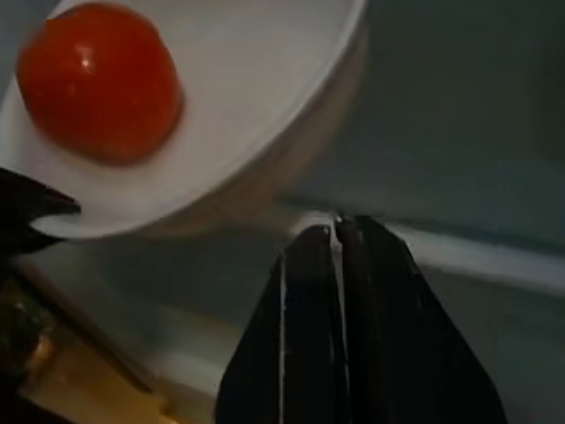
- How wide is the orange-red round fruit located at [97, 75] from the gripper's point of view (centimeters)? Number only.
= 5.3
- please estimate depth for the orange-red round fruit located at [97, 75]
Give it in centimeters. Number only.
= 24.3
